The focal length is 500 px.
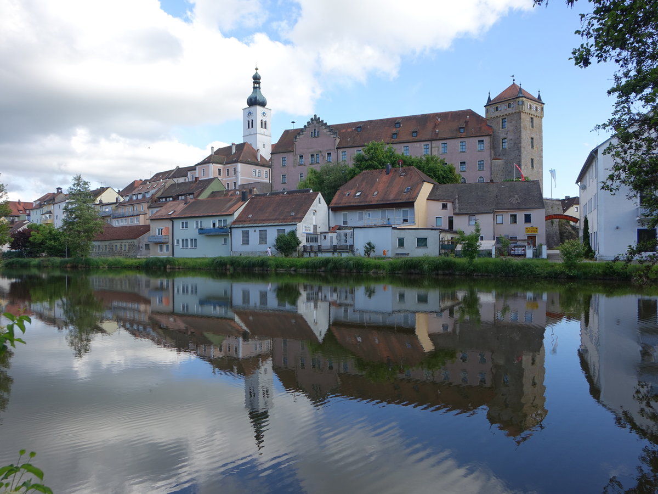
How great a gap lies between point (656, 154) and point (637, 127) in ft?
2.53

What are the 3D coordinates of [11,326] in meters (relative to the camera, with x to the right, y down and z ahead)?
(-2.11, 0.53, 3.35)

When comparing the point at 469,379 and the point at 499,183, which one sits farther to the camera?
the point at 499,183

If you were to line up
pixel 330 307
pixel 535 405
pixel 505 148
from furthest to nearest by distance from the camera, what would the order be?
pixel 505 148
pixel 330 307
pixel 535 405

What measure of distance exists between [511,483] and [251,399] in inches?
164

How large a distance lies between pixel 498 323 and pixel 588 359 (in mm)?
4283

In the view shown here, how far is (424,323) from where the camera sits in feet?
49.2

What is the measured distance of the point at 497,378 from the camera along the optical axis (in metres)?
9.05

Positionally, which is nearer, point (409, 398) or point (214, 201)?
point (409, 398)

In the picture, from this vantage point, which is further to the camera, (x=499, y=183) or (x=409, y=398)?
(x=499, y=183)

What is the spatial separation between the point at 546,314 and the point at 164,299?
15.8 meters

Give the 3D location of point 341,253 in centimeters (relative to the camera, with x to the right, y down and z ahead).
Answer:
(113, 63, 4594)

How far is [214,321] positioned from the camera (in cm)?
1591

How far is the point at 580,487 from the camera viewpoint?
536cm

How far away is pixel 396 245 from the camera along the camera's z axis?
1713 inches

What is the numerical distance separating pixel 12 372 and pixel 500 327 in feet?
38.6

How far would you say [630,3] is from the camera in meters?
8.38

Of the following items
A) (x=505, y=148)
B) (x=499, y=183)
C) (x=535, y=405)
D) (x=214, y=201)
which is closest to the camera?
(x=535, y=405)

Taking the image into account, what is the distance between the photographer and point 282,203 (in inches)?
2071

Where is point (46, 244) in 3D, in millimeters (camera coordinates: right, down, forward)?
(-39853, -349, 71062)

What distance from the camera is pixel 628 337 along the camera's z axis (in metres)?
12.6

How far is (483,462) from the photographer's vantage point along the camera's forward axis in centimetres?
589

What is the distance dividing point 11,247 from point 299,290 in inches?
2866
